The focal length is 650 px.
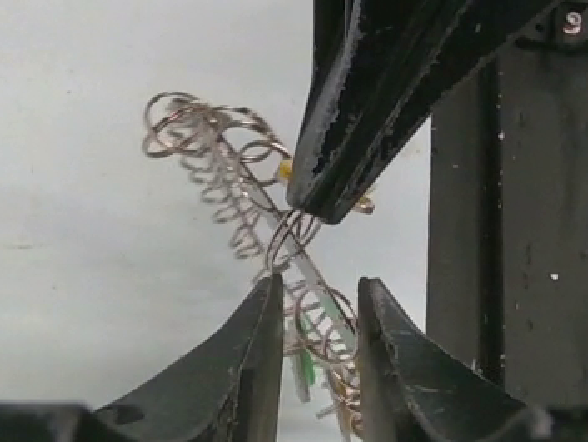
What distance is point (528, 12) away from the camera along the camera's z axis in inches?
3.91

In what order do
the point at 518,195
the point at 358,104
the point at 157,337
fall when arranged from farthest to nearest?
the point at 518,195 > the point at 157,337 > the point at 358,104

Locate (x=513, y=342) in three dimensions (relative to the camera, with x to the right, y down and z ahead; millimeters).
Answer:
(122, 67, 354)

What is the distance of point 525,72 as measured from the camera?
0.408 metres

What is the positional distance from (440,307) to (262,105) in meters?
0.159

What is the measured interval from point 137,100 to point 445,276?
209 millimetres

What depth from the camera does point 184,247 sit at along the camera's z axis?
0.364 m

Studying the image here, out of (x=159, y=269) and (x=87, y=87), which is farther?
(x=87, y=87)

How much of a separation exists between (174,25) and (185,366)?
349mm

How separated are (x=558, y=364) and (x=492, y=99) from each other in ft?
0.549

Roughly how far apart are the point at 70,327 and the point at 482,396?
30.2 cm

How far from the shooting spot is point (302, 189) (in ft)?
0.437

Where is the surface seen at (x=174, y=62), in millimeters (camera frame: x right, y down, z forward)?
(-73, -97, 401)

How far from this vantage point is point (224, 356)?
99 millimetres

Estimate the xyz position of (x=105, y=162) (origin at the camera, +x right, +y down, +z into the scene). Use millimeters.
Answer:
(-108, -33, 378)

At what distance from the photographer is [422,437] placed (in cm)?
6.7

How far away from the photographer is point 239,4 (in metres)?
0.416

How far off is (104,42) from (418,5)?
0.339m

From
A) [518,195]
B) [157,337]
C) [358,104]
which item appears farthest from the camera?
[518,195]

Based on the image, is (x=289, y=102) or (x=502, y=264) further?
(x=289, y=102)

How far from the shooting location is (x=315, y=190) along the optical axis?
0.132 metres

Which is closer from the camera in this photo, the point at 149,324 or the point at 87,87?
the point at 149,324

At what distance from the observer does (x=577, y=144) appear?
39.3 cm
